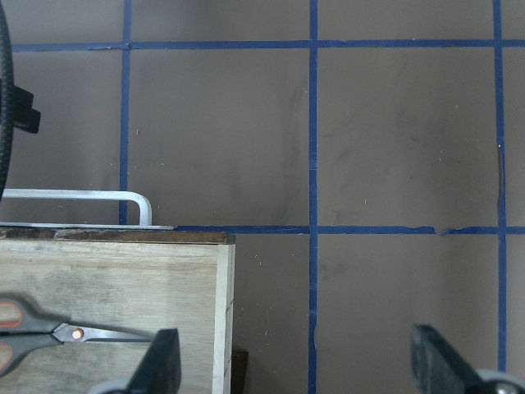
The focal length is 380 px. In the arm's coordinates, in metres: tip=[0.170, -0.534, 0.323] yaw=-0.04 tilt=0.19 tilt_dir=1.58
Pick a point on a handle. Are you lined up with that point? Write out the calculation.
Handle: pixel (15, 346)
Going straight down, the gripper lands at: (279, 266)
Gap right in the picture ≈ -0.250 m
Gap up in the picture ≈ -0.059 m
Picture right, in the arm's axes = (cos(yaw), sin(yaw)) = (cos(-0.04), sin(-0.04)) = (0.999, -0.040)
Picture up, in the arm's axes = (-sin(yaw), cos(yaw)) = (0.040, 0.999)
Move = gap right * picture right + gap up * picture up = -0.250 * (0.999, -0.040) + (-0.059) * (0.040, 0.999) = (-0.252, -0.049) m
Target = tip + move = (0.170, -0.534) + (-0.252, -0.049) = (-0.082, -0.583) m
Length of the move = sqrt((-0.252)^2 + (-0.049)^2) = 0.257 m
Lined up (within 0.02 m)? 0.257 >= 0.02, so no
